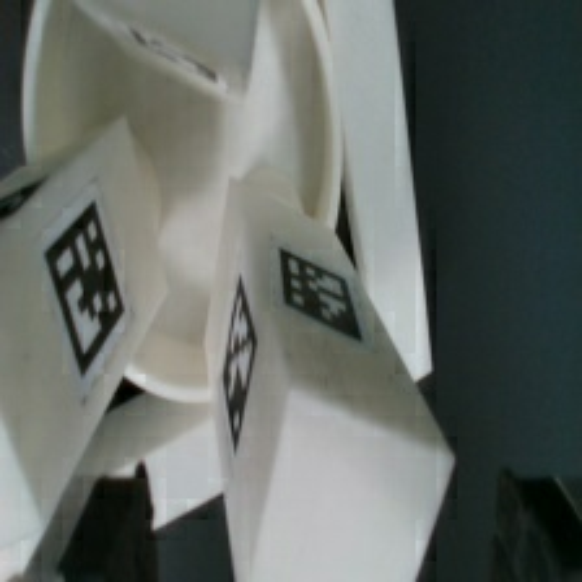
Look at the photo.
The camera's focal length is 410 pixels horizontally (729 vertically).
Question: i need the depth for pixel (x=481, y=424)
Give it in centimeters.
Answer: I'd say 20.7 cm.

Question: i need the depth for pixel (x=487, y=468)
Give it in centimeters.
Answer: I'd say 21.4 cm.

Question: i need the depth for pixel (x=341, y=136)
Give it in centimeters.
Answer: I'd say 13.6 cm.

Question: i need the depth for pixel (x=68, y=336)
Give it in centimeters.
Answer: I'd say 9.8 cm.

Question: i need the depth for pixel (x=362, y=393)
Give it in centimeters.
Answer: I'd say 8.4 cm.

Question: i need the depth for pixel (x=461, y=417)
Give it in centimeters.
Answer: I'd say 20.5 cm.

